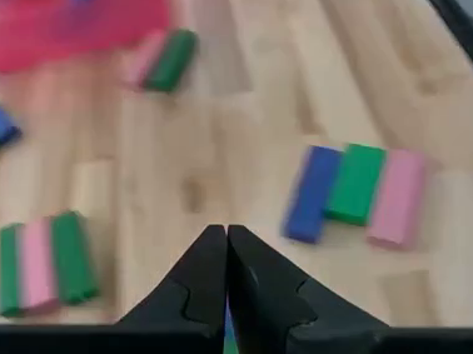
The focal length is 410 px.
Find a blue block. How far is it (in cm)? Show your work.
Pixel: (307, 210)
Edge pixels: (295, 190), (327, 198)
Size in pixels = √((327 − 295)² + (198 − 190)²) = 33 px
True size ≈ 2.3 cm
Distance = focal length × true size / size in pixels = 410 × 2.3 / 33 = 28.6 cm
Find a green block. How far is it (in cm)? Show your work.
Pixel: (348, 203)
Edge pixels: (337, 178), (374, 188)
Size in pixels = √((374 − 337)² + (188 − 178)²) = 38 px
True size ≈ 2.7 cm
Distance = focal length × true size / size in pixels = 410 × 2.7 / 38 = 29.1 cm
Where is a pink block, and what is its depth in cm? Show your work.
Pixel: (396, 208)
Edge pixels: (377, 194), (420, 203)
Size in pixels = √((420 − 377)² + (203 − 194)²) = 44 px
True size ≈ 3.0 cm
Distance = focal length × true size / size in pixels = 410 × 3.0 / 44 = 28.0 cm
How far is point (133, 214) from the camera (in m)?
0.35
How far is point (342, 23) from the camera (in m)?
0.41
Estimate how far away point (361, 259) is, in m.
0.28
